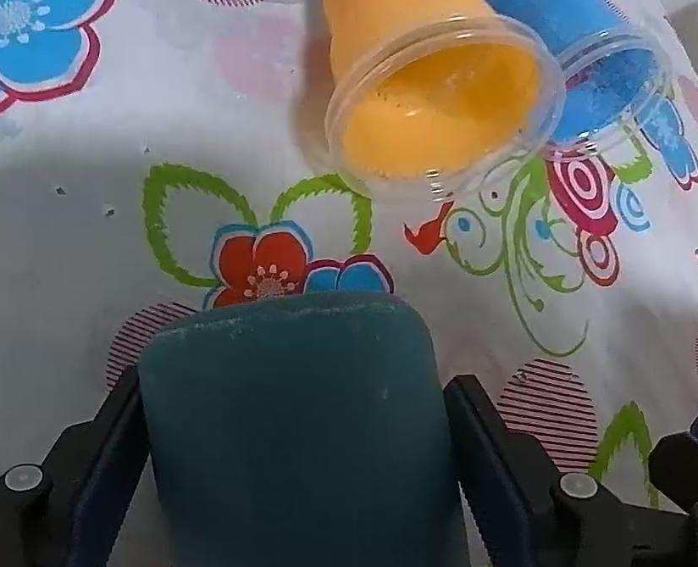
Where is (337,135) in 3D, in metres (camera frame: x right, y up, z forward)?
(-0.003, 0.044, 0.150)

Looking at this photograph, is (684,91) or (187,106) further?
(684,91)

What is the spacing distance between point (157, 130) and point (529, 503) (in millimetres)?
150

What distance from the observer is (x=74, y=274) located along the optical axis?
134 millimetres

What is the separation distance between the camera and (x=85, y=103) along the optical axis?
15.0 cm

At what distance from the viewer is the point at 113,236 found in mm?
142

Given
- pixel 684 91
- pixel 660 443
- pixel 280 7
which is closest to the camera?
pixel 660 443

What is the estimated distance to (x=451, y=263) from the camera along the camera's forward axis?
0.187 meters

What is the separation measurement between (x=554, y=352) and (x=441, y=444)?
4.36 inches

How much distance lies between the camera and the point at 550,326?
19.8 centimetres

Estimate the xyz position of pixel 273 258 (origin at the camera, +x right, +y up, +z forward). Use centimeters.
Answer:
(-2.3, 0.8, 16.0)

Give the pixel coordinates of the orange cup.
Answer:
(425,72)

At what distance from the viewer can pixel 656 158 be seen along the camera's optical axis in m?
0.277

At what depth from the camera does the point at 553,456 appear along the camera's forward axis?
0.180 meters

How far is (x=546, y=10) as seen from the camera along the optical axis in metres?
0.189

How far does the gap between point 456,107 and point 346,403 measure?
0.137 m

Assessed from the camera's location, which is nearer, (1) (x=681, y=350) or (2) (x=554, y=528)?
(2) (x=554, y=528)

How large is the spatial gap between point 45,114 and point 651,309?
0.901 ft

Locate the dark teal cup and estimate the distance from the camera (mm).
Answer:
[304, 506], 90 mm
